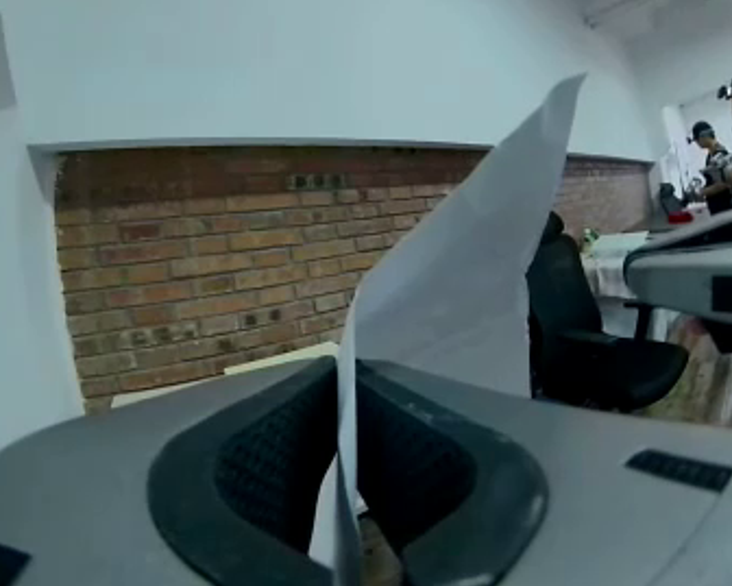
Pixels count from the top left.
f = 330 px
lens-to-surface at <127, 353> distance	786 mm.
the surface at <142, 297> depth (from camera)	791 mm.
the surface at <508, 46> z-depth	1385 mm.
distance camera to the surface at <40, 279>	568 mm.
